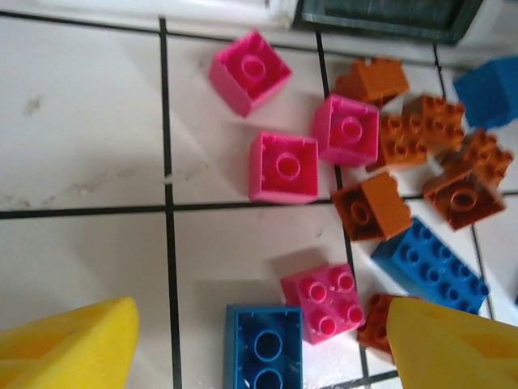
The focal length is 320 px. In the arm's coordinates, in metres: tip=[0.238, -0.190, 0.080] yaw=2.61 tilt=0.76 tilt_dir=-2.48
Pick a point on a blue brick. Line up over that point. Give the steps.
Blue brick: at (263, 335)
Going straight down, the gripper lands at: (213, 296)
Error right in the image ~ 0.020 m
Error up in the image ~ -0.016 m
Image right, in the arm's axes = (cos(yaw), sin(yaw)) = (cos(2.61), sin(2.61)) = (-0.862, 0.507)
Image up, in the arm's axes = (-sin(yaw), cos(yaw)) = (-0.507, -0.862)
Move = error right * image right + error up * image up = 0.020 * (-0.862, 0.507) + (-0.016) * (-0.507, -0.862) = (-0.009, 0.024) m
Target = tip + move = (0.238, -0.190) + (-0.009, 0.024) = (0.229, -0.166) m
Distance to move = sqrt((-0.009)**2 + 0.024**2) = 0.026 m
Lined up to begin with (within 0.02 m)? 0.026 >= 0.02, so no
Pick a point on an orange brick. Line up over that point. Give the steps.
Orange brick: at (371, 208)
Going straight down, the gripper lands at: (213, 296)
Error right in the image ~ 0.077 m
Error up in the image ~ 0.045 m
Image right, in the arm's axes = (cos(yaw), sin(yaw)) = (cos(2.61), sin(2.61)) = (-0.862, 0.507)
Image up, in the arm's axes = (-sin(yaw), cos(yaw)) = (-0.507, -0.862)
Move = error right * image right + error up * image up = 0.077 * (-0.862, 0.507) + 0.045 * (-0.507, -0.862) = (-0.089, 0.000) m
Target = tip + move = (0.238, -0.190) + (-0.089, 0.000) = (0.149, -0.190) m
Distance to move = sqrt((-0.089)**2 + 0.000**2) = 0.089 m
Lined up to begin with (within 0.02 m)? 0.089 >= 0.02, so no
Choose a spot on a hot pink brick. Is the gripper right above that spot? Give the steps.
Hot pink brick: at (346, 125)
Going straight down, the gripper lands at: (213, 296)
Error right in the image ~ 0.066 m
Error up in the image ~ 0.092 m
Image right, in the arm's axes = (cos(yaw), sin(yaw)) = (cos(2.61), sin(2.61)) = (-0.862, 0.507)
Image up, in the arm's axes = (-sin(yaw), cos(yaw)) = (-0.507, -0.862)
Move = error right * image right + error up * image up = 0.066 * (-0.862, 0.507) + 0.092 * (-0.507, -0.862) = (-0.104, -0.046) m
Target = tip + move = (0.238, -0.190) + (-0.104, -0.046) = (0.134, -0.236) m
Distance to move = sqrt((-0.104)**2 + (-0.046)**2) = 0.114 m
Lined up (within 0.02 m)? 0.114 >= 0.02, so no
